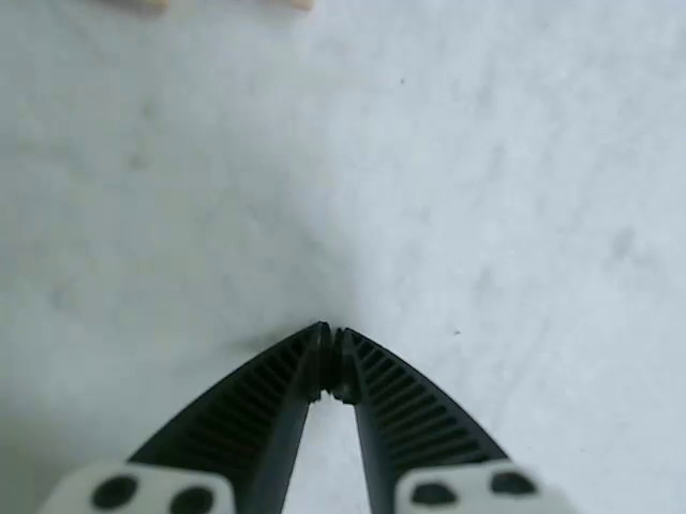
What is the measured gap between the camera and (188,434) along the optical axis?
0.09 m

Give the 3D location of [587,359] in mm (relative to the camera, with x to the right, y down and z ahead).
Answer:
(77, 33, 151)

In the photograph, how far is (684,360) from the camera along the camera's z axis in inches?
6.05

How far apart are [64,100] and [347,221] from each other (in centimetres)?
7.4

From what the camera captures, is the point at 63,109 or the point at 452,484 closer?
the point at 452,484

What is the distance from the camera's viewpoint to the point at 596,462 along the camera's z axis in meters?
0.16

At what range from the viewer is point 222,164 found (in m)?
0.12

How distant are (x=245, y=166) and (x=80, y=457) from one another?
0.10 metres

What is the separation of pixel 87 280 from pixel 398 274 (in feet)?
0.27

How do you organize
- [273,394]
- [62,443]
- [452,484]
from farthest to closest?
[62,443]
[273,394]
[452,484]

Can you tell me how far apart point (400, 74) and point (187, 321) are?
0.282 ft

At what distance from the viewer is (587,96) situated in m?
0.13

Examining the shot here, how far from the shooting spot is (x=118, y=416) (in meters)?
0.14

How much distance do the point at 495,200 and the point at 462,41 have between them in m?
0.04

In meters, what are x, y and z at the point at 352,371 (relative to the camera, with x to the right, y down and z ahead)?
(0.003, 0.028, 0.113)

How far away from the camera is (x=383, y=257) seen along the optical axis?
13.5 cm

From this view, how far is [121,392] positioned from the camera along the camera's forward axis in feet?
0.45

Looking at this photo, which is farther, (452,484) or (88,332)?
(88,332)

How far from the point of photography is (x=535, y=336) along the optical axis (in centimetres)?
14.7

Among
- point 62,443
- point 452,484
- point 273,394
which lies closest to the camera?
point 452,484

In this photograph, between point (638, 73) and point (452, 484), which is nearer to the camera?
point (452, 484)

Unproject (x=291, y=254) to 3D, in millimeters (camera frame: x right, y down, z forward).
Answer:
(-12, 1, 132)

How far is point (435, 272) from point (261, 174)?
5.6 cm
